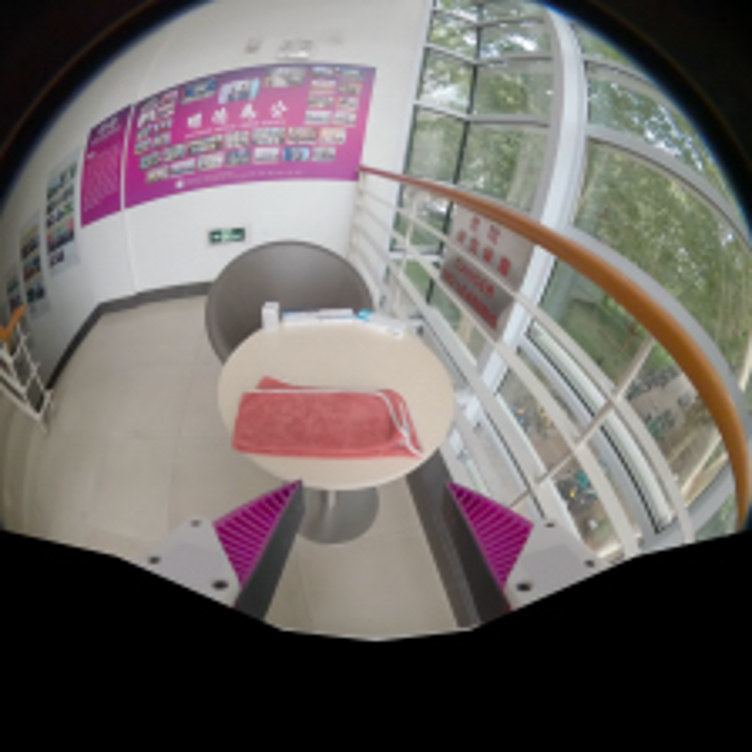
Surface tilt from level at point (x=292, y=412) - 7 degrees
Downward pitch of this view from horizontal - 43 degrees
